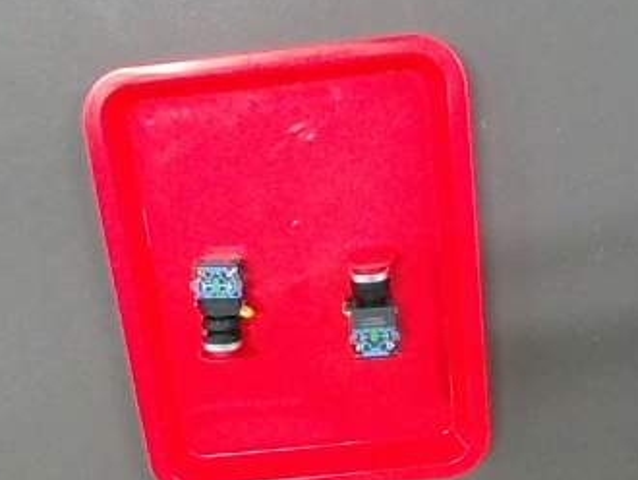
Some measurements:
Prompt: How far back from the lens is pixel <619, 403>?
Response: 23.1 in

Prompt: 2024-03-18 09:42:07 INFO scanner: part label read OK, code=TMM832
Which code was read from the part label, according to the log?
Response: TMM832

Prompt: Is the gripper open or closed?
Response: The gripper isn't visible.

Prompt: Camera distance of the red tray near <138, 306>?
Response: 22.5 in

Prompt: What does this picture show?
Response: Two small switch-like parts with black, blue and silver sections lie in a red tray, seen from above.

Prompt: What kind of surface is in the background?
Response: It is a plain, dark grey surface.

Prompt: Check: pixel <582, 140> nearer than 40 in to camera? (Y/N)
Response: Y

